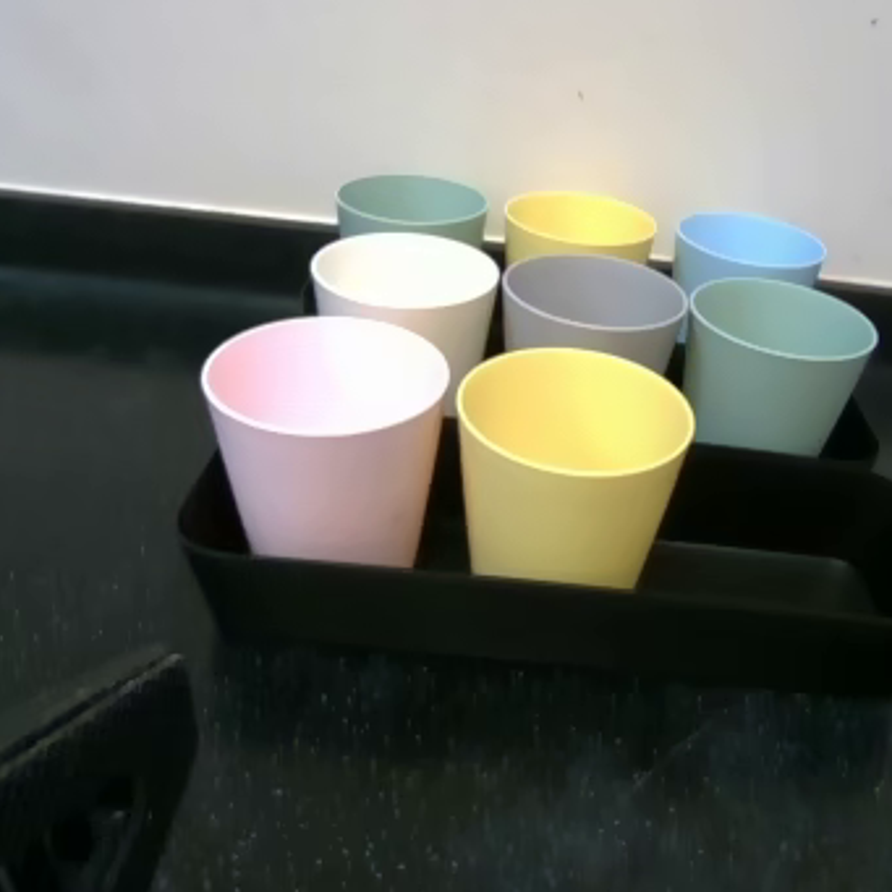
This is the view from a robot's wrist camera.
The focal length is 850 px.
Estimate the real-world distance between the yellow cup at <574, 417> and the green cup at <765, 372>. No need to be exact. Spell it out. Eight centimetres
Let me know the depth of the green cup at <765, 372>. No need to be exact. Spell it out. Thirty-four centimetres
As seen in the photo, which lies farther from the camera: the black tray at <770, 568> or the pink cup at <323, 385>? The black tray
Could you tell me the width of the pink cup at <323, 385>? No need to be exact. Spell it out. Seven centimetres
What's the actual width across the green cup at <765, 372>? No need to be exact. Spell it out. Seven centimetres
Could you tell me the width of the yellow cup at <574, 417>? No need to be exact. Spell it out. Seven centimetres
